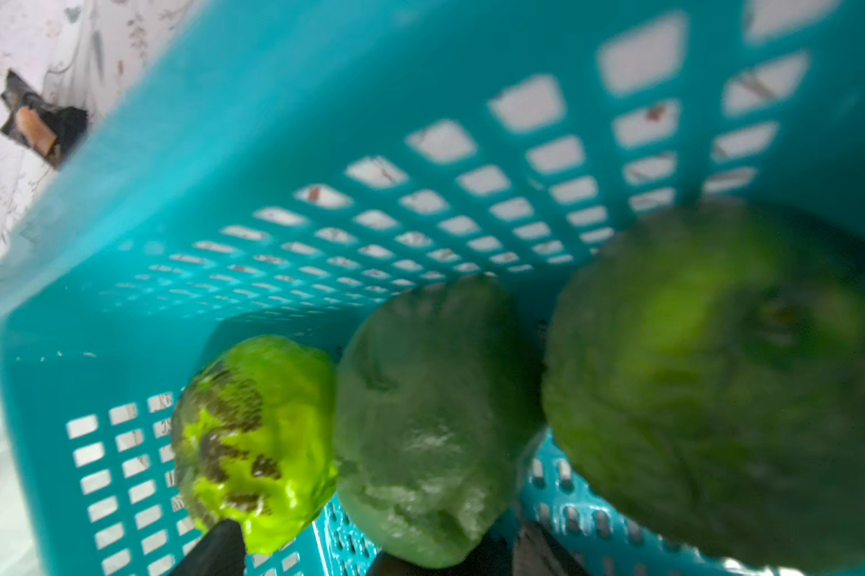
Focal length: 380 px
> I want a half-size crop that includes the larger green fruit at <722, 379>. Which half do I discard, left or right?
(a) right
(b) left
(b) left
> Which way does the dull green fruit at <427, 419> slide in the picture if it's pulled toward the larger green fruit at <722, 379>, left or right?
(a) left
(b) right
(b) right
